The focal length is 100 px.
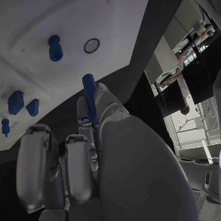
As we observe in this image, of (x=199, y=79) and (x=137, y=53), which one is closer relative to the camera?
(x=137, y=53)

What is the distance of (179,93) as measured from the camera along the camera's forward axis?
129.0cm

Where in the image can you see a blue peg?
(89,96)

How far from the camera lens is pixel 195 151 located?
9.474ft

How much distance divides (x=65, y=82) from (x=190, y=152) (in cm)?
454.6

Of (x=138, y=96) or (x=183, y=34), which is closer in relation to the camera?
(x=183, y=34)

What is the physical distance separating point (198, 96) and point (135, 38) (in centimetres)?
109.6

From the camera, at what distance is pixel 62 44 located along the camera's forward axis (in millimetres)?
104

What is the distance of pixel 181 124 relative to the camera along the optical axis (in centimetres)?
316.0

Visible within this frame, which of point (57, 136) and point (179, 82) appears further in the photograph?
point (179, 82)

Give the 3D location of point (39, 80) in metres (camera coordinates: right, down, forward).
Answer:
(-0.100, -0.038, 0.125)

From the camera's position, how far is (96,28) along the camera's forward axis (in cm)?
11.1

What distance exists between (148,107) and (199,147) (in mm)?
3223

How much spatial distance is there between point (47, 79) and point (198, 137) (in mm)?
4244

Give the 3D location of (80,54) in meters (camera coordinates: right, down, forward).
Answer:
(-0.042, -0.063, 0.134)

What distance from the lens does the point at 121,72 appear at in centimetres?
26.0

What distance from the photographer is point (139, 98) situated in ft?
4.480

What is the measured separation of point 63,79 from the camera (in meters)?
0.159
